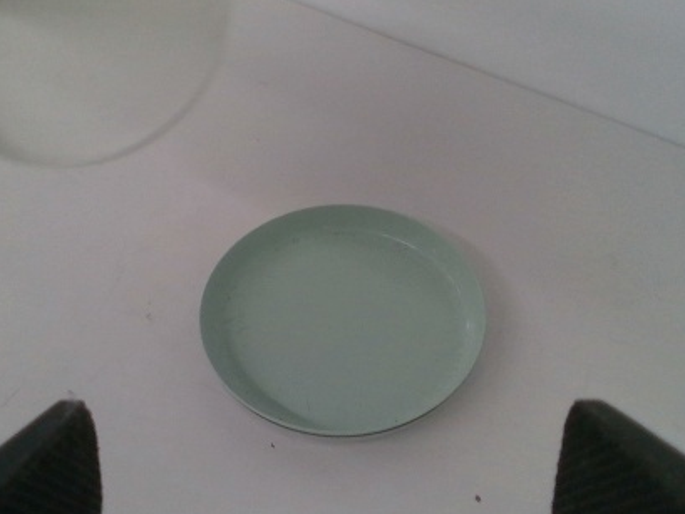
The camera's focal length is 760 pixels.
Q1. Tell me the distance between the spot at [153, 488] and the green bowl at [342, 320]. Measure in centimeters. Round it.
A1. 16 cm.

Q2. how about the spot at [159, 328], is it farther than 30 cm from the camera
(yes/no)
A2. Yes.

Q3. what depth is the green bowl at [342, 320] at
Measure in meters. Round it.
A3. 0.52 m.

